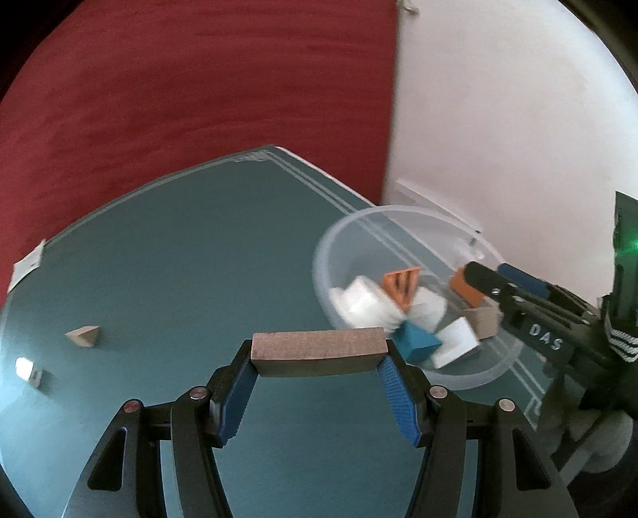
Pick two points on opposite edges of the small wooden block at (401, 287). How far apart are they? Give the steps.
Physical size ≈ 3.1 cm
Edge pixels: (381, 283), (416, 290)
Apparent size = sqrt((416 - 381)^2 + (290 - 283)^2) = 36 px
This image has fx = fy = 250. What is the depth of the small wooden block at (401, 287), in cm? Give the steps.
Distance = focal length * physical size / apparent size = 250 * 3.1 / 36 = 21.5 cm
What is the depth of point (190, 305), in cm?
21.6
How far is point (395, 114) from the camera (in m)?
0.737
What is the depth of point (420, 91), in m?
0.603
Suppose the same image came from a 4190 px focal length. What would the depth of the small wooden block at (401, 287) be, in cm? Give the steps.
Distance = focal length * physical size / apparent size = 4190 * 3.1 / 36 = 360.8 cm
